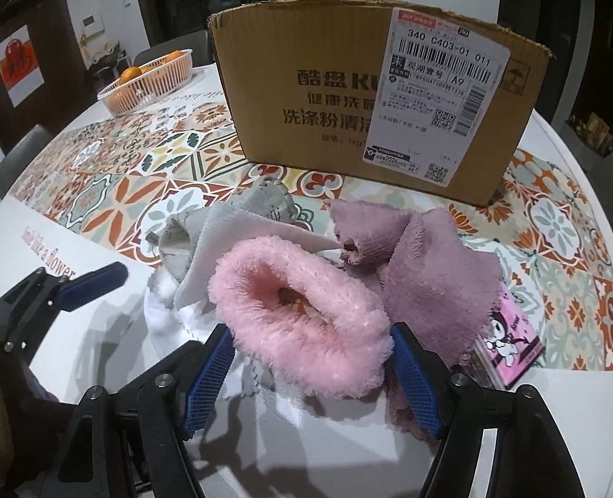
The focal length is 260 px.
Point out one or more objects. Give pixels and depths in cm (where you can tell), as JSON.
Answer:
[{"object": "grey printed cloth", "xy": [187, 235]}, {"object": "pink cartoon-printed pack", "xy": [508, 342], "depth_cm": 9.2}, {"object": "mauve towel", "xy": [435, 269], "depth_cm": 12.1}, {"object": "cardboard box", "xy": [328, 103], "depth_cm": 16.5}, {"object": "orange basket", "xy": [148, 81], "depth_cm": 39.2}, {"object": "pink fluffy ring", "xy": [298, 316]}]

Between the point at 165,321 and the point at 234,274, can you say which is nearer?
the point at 234,274

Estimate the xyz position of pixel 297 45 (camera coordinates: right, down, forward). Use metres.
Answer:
(-0.006, -0.131, 0.132)

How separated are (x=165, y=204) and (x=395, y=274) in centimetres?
21.0

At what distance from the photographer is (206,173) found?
0.796 ft

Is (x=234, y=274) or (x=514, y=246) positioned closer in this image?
(x=234, y=274)

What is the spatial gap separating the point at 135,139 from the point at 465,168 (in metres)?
0.437

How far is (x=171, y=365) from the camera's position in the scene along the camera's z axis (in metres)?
0.093

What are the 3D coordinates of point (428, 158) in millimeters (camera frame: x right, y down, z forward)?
(90, -68, 174)

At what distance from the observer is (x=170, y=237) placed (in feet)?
0.463

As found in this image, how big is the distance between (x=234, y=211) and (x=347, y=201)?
11.0 centimetres

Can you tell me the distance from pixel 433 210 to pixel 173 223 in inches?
6.49

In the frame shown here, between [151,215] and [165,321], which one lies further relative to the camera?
[151,215]

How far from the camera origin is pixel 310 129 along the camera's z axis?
189mm

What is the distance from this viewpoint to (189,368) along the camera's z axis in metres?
0.080

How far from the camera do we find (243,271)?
0.112 meters

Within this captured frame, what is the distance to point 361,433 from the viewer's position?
0.111m

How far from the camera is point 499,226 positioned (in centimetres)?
17.9
